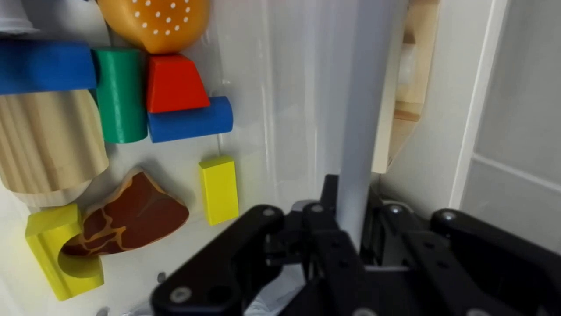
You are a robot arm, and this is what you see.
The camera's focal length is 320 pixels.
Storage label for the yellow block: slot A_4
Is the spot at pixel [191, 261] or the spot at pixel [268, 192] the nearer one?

the spot at pixel [191, 261]

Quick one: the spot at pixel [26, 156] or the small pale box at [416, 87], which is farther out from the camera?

the small pale box at [416, 87]

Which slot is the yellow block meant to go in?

A_4

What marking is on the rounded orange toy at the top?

Small white spots

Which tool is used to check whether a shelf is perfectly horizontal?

A spirit level

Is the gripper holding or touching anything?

A long, pale grey strip meets the gripper's jaws, but it isn't clear whether they are holding it.

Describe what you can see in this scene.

Colourful toy blocks and play food sit together on a pale surface on the left. A black gripper reaches in from the bottom, with a long pale strip running up from it. To the right are a pale open box and grey tiles.

